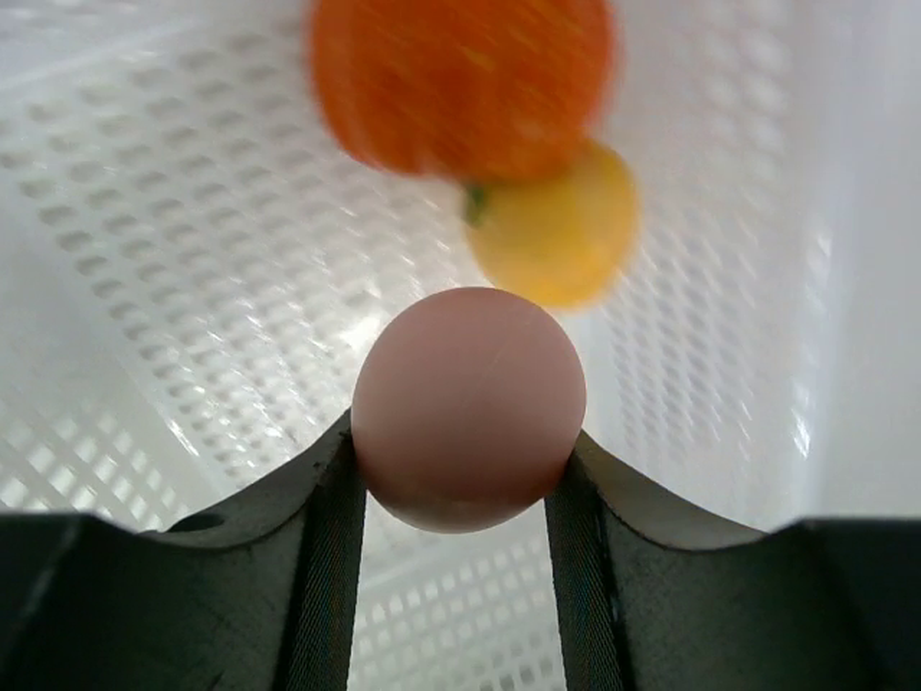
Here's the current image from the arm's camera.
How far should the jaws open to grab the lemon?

Probably around 5.8 centimeters.

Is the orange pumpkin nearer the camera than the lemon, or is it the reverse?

The orange pumpkin is nearer the lens.

